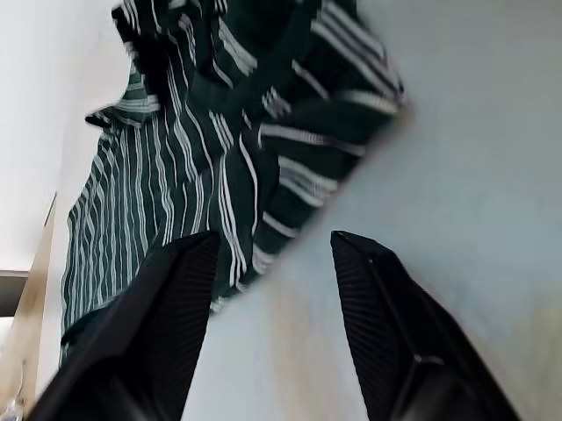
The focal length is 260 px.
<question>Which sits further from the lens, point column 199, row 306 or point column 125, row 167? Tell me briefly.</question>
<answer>Point column 125, row 167 lies farther out.</answer>
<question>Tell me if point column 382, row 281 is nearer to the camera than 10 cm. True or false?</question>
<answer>True</answer>
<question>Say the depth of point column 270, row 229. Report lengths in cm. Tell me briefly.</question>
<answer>Point column 270, row 229 sits about 13.0 cm away.</answer>
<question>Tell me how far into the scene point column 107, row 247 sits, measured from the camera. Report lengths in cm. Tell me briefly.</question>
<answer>Approximately 30.5 cm.</answer>
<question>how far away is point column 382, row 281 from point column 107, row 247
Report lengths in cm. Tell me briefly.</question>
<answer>Straight line: 33.0 cm.</answer>
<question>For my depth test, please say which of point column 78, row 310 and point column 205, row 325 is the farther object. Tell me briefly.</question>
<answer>Point column 78, row 310, by depth.</answer>
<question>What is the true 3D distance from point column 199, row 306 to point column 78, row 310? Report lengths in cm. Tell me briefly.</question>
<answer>About 35.1 cm apart.</answer>
